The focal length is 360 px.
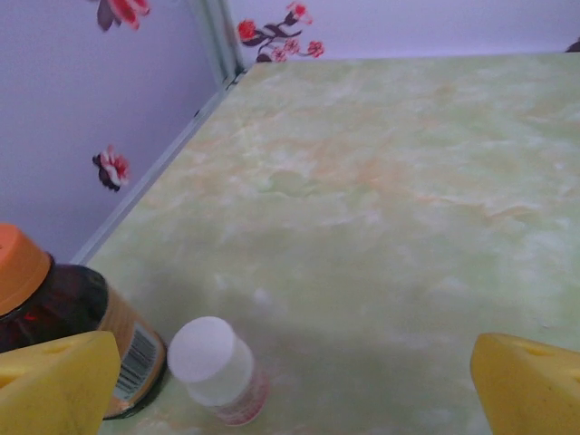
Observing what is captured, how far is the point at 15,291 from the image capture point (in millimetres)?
110

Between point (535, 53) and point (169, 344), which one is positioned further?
point (535, 53)

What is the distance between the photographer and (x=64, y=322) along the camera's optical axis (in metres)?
0.12

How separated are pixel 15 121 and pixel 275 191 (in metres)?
0.20

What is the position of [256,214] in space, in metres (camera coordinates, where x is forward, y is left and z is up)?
(0.247, 0.024, 0.002)

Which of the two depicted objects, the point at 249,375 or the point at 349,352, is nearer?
the point at 249,375

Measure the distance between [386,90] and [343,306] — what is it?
235mm

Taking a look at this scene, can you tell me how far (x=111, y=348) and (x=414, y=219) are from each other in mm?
181

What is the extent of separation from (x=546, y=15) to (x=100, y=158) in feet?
1.48

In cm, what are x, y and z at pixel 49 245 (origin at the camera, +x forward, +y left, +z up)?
(29.0, 19.8, -2.3)

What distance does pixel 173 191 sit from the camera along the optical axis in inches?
11.08

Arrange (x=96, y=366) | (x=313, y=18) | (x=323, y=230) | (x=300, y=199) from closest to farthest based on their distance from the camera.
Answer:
(x=96, y=366)
(x=323, y=230)
(x=300, y=199)
(x=313, y=18)

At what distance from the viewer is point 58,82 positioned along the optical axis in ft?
0.93

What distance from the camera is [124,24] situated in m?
0.34

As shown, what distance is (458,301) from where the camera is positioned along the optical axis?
0.18 m

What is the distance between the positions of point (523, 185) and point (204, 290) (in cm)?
20.9

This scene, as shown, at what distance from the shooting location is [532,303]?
0.561 feet

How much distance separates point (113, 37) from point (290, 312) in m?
0.30

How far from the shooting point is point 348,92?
346 millimetres

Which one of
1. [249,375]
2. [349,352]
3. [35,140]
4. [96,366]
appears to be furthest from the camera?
[35,140]

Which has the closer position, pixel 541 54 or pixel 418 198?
pixel 418 198

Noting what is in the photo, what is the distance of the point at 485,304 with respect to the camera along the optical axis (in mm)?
174

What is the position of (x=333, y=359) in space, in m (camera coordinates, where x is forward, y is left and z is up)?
(0.169, -0.020, -0.067)
